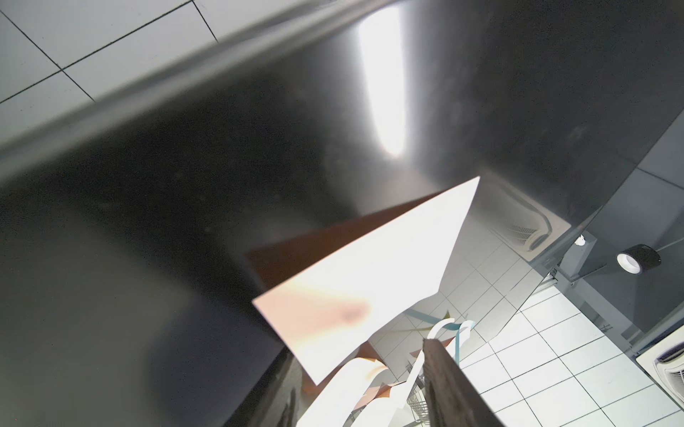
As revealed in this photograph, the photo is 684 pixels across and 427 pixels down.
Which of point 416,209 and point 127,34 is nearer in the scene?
point 416,209

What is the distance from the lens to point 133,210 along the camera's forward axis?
42mm

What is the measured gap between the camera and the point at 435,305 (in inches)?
6.32

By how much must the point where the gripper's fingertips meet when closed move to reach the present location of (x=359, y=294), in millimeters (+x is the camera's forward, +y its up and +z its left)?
(4, 19, -4)

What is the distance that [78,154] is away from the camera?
3.5 cm

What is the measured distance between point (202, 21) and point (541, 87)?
0.376 metres

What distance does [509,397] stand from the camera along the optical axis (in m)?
0.755

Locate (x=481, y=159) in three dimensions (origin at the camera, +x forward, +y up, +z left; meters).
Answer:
(0.081, 0.017, -0.044)

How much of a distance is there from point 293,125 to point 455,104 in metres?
0.042

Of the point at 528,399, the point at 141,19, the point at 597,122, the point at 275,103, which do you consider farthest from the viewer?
the point at 528,399

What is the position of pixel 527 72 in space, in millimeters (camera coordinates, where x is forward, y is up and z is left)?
(65, 36, -48)

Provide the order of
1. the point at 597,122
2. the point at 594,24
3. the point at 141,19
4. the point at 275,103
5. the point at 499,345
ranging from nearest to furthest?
the point at 275,103 < the point at 594,24 < the point at 597,122 < the point at 141,19 < the point at 499,345

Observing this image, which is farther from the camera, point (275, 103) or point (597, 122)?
point (597, 122)

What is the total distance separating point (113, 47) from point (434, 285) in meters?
0.420

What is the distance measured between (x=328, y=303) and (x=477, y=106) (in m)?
0.076

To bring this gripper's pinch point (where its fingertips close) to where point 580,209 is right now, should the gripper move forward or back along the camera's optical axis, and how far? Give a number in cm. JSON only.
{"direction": "forward", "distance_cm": 7.4}

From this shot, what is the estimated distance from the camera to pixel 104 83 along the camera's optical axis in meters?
0.298

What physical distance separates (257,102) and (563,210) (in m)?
0.193

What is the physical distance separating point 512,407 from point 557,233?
2.791ft

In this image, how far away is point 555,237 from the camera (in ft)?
0.630

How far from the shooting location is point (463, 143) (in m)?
0.071

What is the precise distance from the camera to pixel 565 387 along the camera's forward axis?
0.720m

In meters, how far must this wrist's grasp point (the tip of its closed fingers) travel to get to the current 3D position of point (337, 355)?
0.030

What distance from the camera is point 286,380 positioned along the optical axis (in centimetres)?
7.4

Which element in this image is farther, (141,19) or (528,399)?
(528,399)

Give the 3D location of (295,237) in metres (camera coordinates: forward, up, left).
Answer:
(0.064, -0.006, 0.014)

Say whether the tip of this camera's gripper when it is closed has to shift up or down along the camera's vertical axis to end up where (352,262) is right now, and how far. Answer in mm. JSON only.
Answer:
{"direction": "up", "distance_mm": 35}
